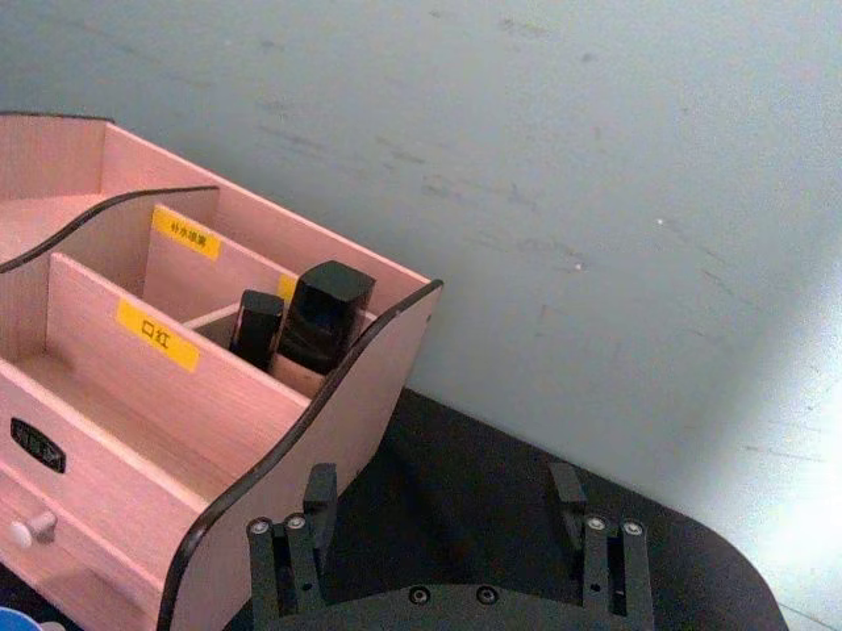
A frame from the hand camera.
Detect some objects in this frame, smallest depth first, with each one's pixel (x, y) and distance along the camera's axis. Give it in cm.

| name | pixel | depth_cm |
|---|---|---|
| black bottle | [326, 309] | 22.7 |
| black bottle | [254, 338] | 24.4 |
| pink wooden desk organizer | [415, 314] | 27.8 |

